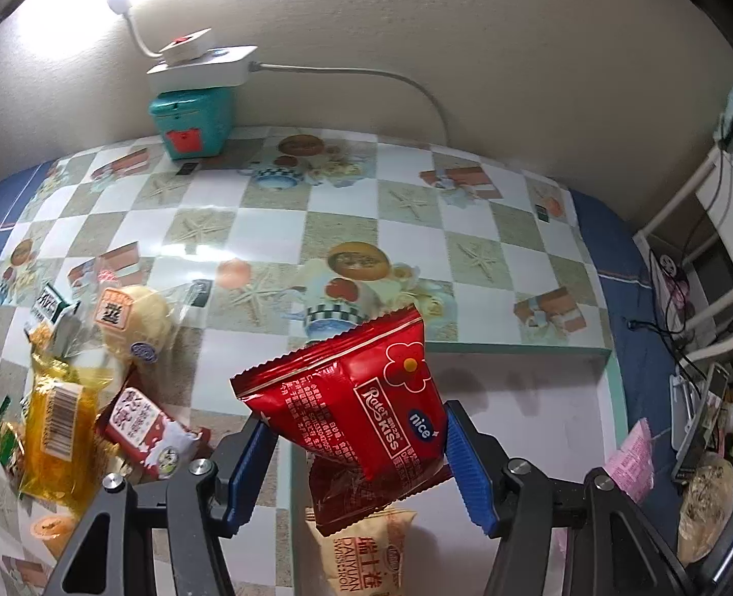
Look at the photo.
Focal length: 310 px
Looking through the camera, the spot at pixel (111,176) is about 28.1 centimetres away.
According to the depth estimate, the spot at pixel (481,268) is 28.9 centimetres from the camera.
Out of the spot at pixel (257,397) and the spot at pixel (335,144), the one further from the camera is the spot at pixel (335,144).
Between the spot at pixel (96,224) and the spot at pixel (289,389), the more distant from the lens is the spot at pixel (96,224).
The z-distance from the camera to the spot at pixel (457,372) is 23.2 centimetres.
